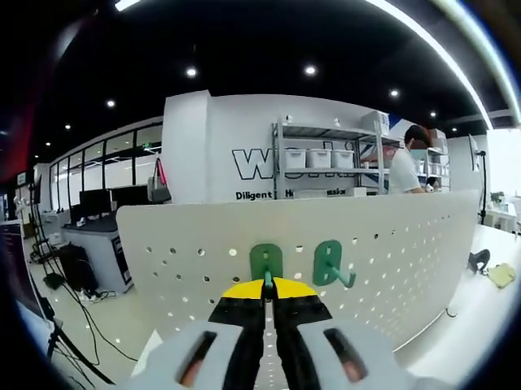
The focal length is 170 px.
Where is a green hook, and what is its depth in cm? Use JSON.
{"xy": [266, 262], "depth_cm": 12.7}
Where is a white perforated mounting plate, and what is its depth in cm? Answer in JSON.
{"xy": [391, 244], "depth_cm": 13.8}
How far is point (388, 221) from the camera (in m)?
0.135
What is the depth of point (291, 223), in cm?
12.7
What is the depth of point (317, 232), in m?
0.129
